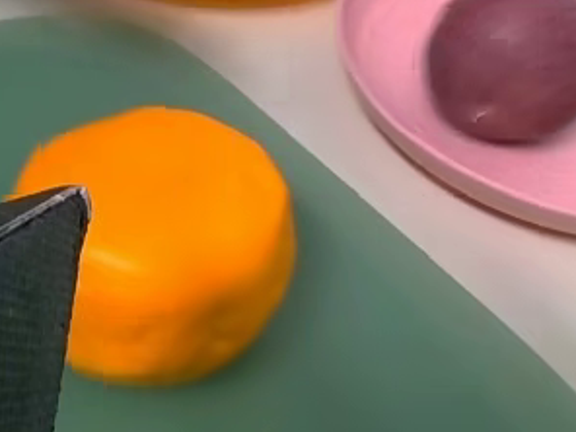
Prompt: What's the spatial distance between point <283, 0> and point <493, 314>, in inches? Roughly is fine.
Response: About 7 in.

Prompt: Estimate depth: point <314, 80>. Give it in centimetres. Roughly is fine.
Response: About 30 cm.

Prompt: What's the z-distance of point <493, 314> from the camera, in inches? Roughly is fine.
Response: About 9 in.

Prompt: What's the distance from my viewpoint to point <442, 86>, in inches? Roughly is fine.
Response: About 10 in.

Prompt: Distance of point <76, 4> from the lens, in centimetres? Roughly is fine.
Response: About 33 cm.

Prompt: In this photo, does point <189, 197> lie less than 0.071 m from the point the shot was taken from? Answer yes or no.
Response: No.

